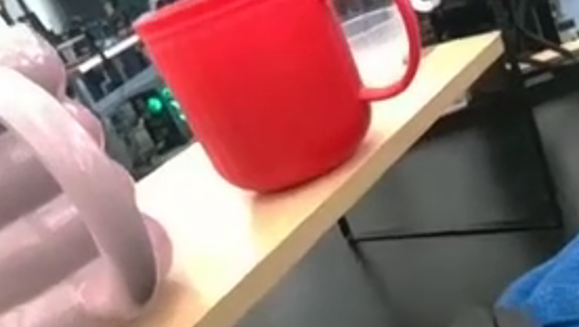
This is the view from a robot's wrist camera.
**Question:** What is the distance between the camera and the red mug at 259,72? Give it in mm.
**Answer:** 299 mm

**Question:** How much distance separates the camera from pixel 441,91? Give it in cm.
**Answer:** 37.5 cm

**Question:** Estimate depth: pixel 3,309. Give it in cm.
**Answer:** 23.7 cm

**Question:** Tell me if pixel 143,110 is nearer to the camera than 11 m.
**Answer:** yes

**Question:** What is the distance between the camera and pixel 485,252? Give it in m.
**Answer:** 0.480 m

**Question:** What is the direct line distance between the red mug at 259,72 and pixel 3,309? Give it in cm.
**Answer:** 13.2 cm

